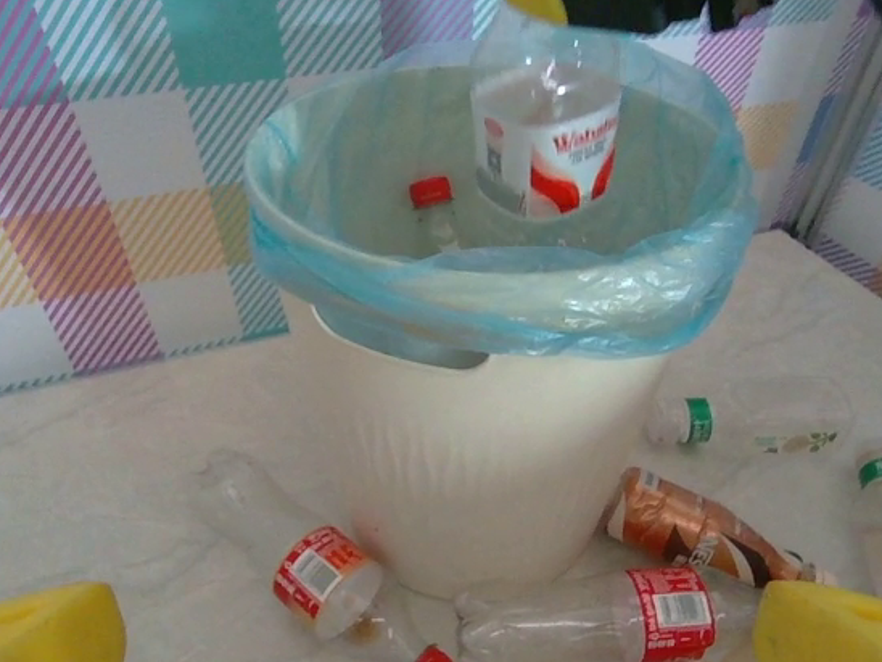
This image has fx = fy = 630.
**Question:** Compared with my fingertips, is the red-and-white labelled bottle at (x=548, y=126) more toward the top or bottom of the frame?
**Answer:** top

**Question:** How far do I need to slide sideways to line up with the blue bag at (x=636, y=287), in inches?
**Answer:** right by 3.3 inches

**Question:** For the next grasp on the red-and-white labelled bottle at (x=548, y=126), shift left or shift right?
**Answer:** right

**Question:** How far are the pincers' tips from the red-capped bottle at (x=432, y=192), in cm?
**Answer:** 39.9 centimeters

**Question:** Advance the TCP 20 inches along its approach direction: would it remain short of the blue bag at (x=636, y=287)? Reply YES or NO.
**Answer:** NO

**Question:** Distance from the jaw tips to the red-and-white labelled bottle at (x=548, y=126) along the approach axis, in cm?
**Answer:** 23.9 centimeters

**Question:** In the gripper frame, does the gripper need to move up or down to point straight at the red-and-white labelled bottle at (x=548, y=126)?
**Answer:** up

